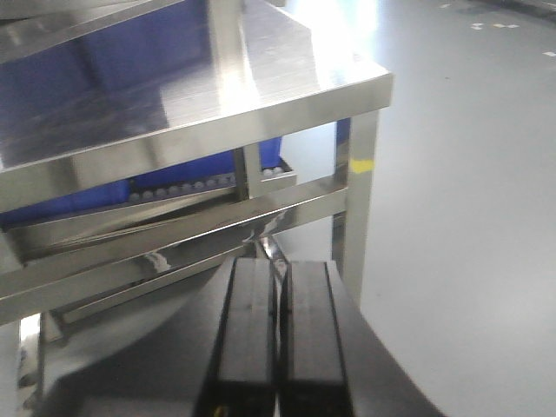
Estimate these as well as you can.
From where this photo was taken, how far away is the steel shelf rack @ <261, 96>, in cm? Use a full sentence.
Along the camera's viewing axis, the steel shelf rack @ <261, 96> is 44.7 centimetres out.

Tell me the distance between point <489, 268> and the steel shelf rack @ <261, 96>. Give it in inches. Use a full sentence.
The actual distance between point <489, 268> and the steel shelf rack @ <261, 96> is close to 40.9 inches.

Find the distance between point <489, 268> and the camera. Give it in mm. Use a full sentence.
In camera coordinates, point <489, 268> has a depth of 1211 millimetres.

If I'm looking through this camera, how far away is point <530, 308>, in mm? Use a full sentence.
Point <530, 308> has a depth from the camera of 1098 millimetres.

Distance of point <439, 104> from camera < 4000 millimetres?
Yep.

